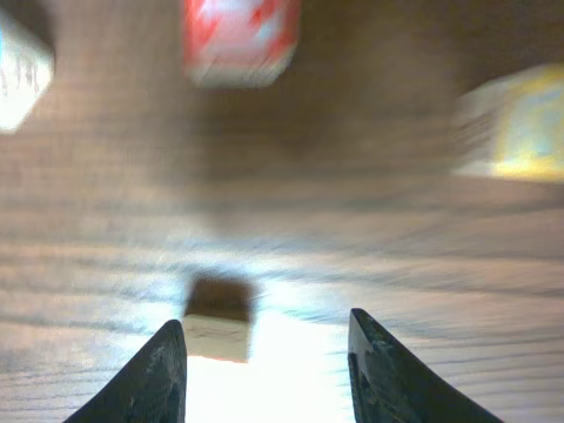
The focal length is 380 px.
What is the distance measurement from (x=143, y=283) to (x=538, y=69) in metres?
0.173

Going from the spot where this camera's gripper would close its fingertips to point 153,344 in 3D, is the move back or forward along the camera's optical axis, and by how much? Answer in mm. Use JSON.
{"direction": "back", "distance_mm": 17}

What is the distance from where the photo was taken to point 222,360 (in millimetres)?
145

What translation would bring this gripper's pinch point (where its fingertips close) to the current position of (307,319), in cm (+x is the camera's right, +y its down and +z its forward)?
(1.7, 0.9, 6.2)

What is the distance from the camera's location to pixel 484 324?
0.161m

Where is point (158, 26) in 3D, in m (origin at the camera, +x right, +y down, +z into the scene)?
(-0.046, -0.069, 0.138)

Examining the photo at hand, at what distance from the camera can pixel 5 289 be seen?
147mm

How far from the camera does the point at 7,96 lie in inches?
4.85

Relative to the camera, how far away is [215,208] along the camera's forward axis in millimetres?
148

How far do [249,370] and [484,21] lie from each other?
163mm

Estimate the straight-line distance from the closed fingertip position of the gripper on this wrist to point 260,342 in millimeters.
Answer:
65

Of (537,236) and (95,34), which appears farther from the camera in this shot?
(537,236)

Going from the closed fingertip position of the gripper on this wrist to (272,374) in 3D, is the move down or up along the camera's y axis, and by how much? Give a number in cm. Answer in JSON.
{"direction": "down", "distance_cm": 3.3}

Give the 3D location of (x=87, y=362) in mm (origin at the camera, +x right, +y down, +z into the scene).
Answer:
(-81, 63, 154)

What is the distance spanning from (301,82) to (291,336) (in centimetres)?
10.1

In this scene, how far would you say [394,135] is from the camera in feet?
0.488

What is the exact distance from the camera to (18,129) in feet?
0.458

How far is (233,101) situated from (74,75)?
0.061 meters

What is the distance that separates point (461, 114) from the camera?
0.149 meters

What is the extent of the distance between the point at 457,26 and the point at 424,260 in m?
0.089

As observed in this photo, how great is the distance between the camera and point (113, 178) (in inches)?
5.67

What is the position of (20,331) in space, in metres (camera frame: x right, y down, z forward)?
(-0.109, 0.050, 0.150)

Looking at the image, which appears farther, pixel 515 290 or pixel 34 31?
pixel 515 290

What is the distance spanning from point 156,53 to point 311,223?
0.287 feet
